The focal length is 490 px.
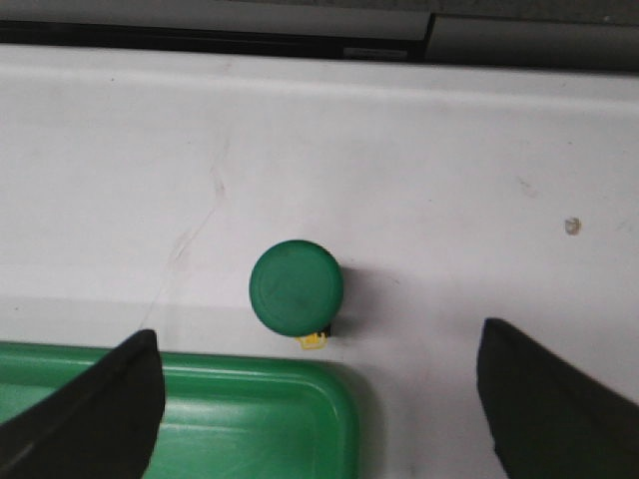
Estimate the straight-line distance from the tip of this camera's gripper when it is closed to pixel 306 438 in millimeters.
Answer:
155

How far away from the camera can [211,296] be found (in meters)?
0.269

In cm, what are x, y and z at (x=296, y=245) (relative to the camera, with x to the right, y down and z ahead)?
(-0.8, 0.7, 19.9)

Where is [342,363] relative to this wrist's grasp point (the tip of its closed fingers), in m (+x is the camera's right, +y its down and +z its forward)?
(0.011, 0.040, 0.143)

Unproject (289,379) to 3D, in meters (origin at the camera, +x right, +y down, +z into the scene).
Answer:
(-0.013, 0.072, 0.234)

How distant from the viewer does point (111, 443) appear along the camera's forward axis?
8.9cm

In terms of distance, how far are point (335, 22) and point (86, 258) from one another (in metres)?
0.194

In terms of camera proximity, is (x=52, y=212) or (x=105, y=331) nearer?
(x=105, y=331)

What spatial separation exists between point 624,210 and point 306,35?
207 millimetres

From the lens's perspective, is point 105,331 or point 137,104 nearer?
point 105,331

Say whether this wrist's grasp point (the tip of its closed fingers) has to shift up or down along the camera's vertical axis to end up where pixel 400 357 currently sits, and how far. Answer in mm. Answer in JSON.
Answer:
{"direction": "down", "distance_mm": 36}

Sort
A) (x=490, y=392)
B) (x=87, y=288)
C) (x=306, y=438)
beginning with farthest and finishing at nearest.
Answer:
(x=87, y=288), (x=306, y=438), (x=490, y=392)

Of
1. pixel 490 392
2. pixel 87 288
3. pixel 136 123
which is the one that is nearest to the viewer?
pixel 490 392

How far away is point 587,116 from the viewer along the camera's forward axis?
0.285 m

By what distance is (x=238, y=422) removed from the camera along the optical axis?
0.834ft

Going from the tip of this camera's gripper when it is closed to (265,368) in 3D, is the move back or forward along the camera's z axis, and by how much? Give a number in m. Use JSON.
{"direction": "forward", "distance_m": 0.117}

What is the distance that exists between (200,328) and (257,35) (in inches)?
6.98

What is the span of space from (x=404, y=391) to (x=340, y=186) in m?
0.117

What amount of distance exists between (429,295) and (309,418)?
0.090 meters

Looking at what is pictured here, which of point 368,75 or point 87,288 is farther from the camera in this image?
point 368,75

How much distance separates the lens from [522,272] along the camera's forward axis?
0.876 feet

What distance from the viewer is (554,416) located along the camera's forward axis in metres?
0.084

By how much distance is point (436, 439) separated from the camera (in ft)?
0.820

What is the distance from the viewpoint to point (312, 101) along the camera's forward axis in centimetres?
29.6

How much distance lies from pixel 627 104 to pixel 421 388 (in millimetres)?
201

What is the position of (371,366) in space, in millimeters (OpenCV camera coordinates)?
(29, 73, 259)

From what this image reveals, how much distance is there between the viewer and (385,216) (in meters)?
0.277
